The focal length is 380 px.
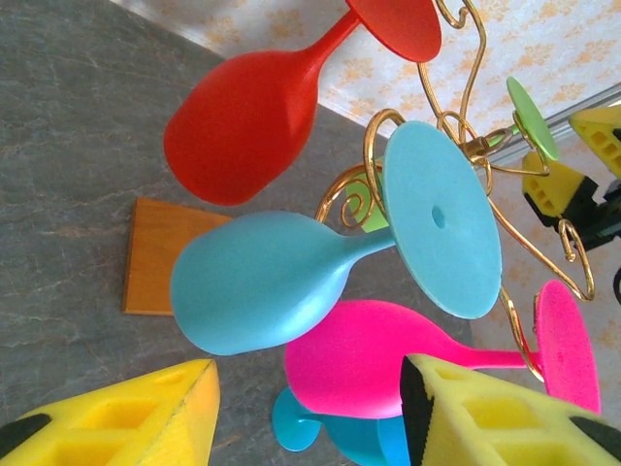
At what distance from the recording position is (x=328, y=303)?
191 millimetres

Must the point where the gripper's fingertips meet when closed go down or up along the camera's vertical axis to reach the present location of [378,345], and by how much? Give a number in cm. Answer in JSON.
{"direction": "down", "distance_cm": 3.4}

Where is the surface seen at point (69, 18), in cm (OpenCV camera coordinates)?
(-27.3, -24.8, 43.6)

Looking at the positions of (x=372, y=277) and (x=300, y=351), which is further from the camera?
(x=372, y=277)

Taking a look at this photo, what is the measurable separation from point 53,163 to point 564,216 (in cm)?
49.2

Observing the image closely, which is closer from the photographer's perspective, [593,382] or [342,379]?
[593,382]

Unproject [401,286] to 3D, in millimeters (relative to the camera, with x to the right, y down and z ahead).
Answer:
(169, 94, 675)

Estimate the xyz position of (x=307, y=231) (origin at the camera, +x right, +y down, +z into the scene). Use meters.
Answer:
(0.001, -0.001, 0.188)

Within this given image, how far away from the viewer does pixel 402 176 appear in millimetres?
128

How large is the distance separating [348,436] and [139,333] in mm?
227

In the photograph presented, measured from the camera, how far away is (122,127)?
437 millimetres

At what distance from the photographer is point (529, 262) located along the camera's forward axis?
77.2 centimetres

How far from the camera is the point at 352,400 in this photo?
245 mm

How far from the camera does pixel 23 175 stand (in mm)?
360

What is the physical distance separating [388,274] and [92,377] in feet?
1.530

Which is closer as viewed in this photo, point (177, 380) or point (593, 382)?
point (177, 380)

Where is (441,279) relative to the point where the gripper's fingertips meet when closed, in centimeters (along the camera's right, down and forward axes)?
(4.4, -2.0, 3.3)

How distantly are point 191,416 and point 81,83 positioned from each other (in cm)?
46.3

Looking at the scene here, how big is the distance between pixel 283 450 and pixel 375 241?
1.234ft

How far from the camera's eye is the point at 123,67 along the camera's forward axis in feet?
1.514

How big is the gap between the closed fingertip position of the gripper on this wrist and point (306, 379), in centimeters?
18.2

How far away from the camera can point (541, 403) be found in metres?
0.067

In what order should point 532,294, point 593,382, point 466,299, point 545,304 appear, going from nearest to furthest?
point 466,299, point 545,304, point 593,382, point 532,294

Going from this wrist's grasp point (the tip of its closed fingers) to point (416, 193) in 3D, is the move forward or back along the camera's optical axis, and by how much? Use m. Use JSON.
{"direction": "forward", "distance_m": 0.040}

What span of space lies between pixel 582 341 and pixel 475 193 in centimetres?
11.0

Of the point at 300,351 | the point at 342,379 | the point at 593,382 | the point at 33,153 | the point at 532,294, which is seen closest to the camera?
the point at 593,382

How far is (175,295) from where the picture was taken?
0.226 meters
